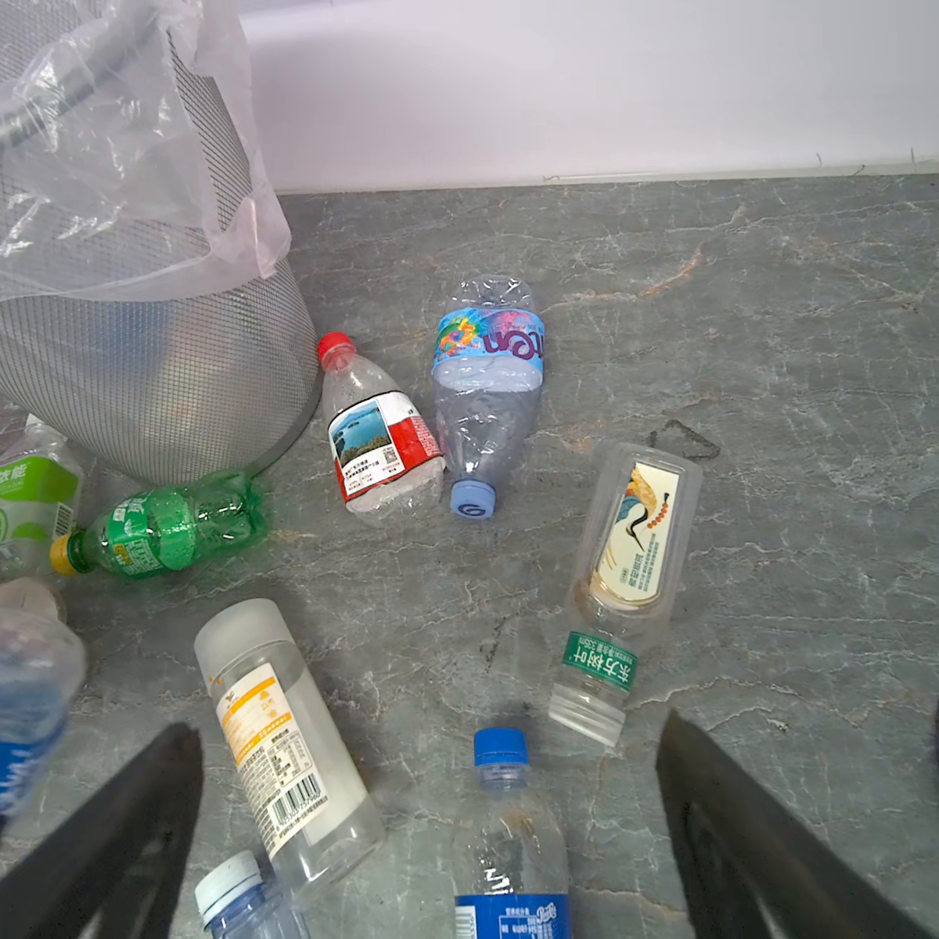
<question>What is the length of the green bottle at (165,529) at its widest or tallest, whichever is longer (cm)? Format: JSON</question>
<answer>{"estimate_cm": 16.5}</answer>
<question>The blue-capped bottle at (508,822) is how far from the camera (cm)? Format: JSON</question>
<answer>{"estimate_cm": 27.1}</answer>
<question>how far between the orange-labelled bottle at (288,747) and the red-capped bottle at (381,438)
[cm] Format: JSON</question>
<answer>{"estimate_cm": 20.3}</answer>
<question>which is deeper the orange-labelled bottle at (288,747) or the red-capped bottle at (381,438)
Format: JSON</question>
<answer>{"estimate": "red-capped bottle"}</answer>
